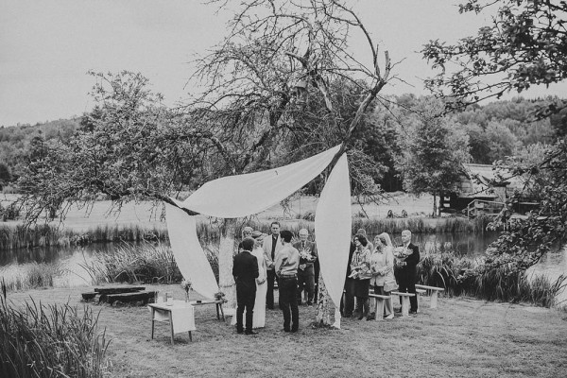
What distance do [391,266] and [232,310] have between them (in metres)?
3.11

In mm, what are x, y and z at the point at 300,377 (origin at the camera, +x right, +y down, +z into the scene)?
(199, 2272, 6766)

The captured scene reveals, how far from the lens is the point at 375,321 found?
10148mm

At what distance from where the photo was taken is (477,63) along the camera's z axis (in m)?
5.13

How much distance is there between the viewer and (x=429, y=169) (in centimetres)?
3859

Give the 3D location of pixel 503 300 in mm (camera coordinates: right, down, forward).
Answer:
(5015, 2556, 12812)

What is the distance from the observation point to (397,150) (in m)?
56.0

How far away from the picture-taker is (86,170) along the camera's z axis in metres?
10.1

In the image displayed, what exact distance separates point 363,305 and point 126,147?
5416 millimetres

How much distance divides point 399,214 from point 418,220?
10399 mm

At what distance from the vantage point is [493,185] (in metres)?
4.65

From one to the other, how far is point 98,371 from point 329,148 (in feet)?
17.5

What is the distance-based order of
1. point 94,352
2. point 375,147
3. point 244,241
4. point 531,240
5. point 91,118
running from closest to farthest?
1. point 531,240
2. point 94,352
3. point 244,241
4. point 91,118
5. point 375,147

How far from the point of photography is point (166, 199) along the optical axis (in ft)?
32.5

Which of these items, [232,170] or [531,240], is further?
[232,170]

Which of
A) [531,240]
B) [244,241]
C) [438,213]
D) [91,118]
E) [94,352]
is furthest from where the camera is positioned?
[438,213]

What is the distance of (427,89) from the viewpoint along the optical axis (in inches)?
228

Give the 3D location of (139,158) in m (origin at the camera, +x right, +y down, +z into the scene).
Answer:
(-2.65, -0.57, 10.34)

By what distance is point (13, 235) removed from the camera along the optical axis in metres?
25.2

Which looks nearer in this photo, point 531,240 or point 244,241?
point 531,240

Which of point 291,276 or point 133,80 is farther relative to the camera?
point 133,80

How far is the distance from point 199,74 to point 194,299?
528 centimetres

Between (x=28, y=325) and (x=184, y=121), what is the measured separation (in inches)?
214
